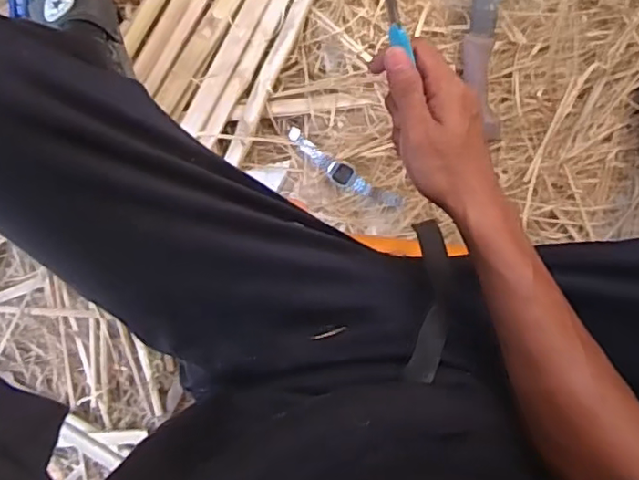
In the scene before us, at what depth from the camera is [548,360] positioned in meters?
0.399

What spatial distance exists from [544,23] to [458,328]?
0.464 m

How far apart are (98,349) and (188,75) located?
0.414m

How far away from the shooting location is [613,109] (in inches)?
29.62

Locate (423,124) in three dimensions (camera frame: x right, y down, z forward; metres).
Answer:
(0.069, -0.076, 0.394)

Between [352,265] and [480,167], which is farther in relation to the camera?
[352,265]

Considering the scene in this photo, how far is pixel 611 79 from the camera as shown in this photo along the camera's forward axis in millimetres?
737

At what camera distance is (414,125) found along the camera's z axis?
395 millimetres

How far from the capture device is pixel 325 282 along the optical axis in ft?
1.477

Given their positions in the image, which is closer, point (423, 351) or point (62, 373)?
point (423, 351)

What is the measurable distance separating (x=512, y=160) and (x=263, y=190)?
0.443 meters

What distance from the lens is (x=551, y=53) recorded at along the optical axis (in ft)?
2.406

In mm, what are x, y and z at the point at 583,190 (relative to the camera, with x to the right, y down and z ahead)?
(343, -65, 770)

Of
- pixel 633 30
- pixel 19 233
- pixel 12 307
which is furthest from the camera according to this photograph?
pixel 12 307

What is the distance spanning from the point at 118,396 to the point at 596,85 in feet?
2.562

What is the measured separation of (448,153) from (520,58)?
42.6 centimetres

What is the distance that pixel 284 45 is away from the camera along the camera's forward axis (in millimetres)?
779

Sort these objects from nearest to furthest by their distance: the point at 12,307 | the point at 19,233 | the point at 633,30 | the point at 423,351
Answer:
the point at 19,233 < the point at 423,351 < the point at 633,30 < the point at 12,307

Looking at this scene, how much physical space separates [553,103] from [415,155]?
0.432 meters

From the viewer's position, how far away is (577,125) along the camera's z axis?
2.463 ft

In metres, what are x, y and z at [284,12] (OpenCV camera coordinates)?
(-0.045, -0.296, 0.772)

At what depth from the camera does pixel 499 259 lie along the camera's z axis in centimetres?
40.3

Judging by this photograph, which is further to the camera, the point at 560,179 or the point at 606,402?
the point at 560,179
